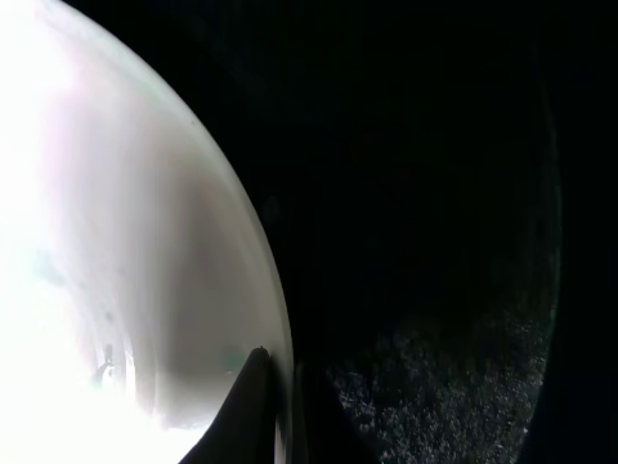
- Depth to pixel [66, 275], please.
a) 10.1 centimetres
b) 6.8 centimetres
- a
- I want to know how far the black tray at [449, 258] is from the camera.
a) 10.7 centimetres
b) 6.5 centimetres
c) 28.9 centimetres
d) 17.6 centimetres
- a
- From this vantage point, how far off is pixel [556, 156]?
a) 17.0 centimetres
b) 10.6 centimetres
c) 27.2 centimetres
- b
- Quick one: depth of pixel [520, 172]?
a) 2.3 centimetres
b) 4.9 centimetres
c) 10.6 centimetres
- c
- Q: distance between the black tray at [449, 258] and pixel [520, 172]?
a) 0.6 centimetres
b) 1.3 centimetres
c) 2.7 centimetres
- c
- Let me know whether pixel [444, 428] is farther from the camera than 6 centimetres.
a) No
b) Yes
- b
